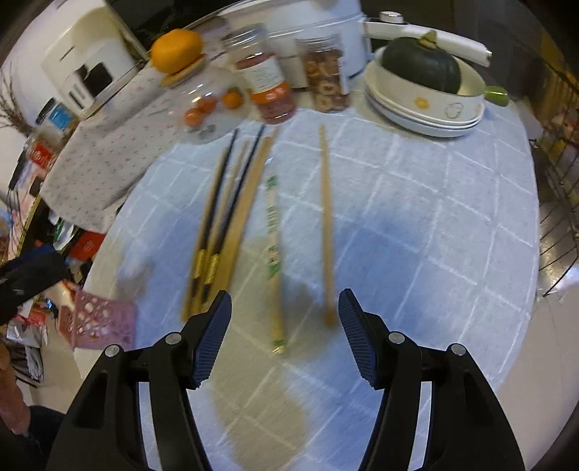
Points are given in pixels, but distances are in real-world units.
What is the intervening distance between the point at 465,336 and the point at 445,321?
0.029m

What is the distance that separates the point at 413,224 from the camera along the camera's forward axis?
0.190 metres

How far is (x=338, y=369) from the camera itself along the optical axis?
164 mm

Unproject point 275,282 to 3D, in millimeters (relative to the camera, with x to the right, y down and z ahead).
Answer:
(-10, 41, 211)

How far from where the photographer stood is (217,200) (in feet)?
0.887

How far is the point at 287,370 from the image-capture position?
17.6 cm

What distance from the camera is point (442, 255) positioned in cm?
17.0

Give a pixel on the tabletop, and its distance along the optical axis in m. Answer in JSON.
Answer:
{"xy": [416, 235], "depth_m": 0.185}

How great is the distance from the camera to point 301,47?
19.9 centimetres

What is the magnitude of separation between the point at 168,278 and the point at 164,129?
1.525 feet

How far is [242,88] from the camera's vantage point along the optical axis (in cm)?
32.1

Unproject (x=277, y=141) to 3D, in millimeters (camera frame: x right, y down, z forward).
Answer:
(-11, -131, 279)

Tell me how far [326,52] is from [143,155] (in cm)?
55.5

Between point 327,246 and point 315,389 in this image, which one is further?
point 327,246

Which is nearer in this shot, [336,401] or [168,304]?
[336,401]

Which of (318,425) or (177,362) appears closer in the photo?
(177,362)

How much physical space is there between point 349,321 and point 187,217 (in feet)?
0.813

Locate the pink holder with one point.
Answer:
(100,319)

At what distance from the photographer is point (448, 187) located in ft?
0.619
